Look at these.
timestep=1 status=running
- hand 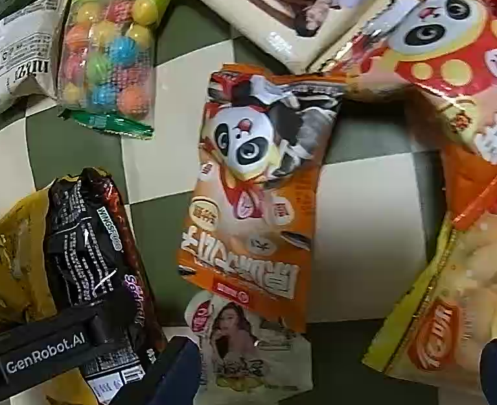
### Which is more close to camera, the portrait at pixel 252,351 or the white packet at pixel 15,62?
The portrait.

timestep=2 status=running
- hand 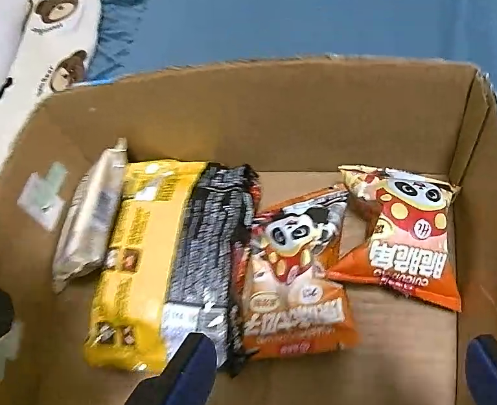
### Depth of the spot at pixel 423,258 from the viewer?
20.9 cm.

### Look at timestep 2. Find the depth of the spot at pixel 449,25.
74.5 cm.

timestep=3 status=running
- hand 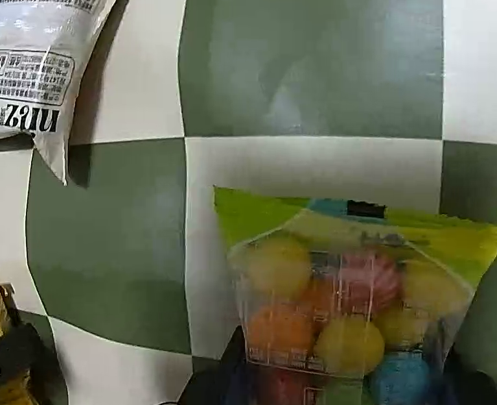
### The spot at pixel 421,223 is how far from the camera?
8.6 cm.

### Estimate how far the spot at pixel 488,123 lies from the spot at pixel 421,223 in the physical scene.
3.1 cm.

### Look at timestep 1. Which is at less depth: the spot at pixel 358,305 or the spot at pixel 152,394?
The spot at pixel 152,394.

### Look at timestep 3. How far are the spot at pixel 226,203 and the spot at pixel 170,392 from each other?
7.6 cm.

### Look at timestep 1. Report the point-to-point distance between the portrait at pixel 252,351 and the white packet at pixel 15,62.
21.6 cm.

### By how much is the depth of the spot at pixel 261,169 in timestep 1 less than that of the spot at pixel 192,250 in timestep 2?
10.1 cm.

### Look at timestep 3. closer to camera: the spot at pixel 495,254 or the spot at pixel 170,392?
The spot at pixel 495,254.

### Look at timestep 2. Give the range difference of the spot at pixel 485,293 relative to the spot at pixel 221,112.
-9.1 cm.

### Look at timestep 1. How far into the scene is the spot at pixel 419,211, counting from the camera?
15.7 cm.

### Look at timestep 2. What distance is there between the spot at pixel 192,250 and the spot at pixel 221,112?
9.4 cm.

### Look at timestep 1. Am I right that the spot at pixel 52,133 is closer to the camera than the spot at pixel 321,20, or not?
No.

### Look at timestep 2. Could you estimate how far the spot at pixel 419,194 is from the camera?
22.2 cm.

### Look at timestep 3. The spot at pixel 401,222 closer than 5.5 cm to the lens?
No.

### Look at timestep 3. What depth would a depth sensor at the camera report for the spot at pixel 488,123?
8.4 cm.

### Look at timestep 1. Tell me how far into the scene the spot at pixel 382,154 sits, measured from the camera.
16.5 cm.

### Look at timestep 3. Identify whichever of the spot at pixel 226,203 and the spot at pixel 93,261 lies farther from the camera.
The spot at pixel 93,261.

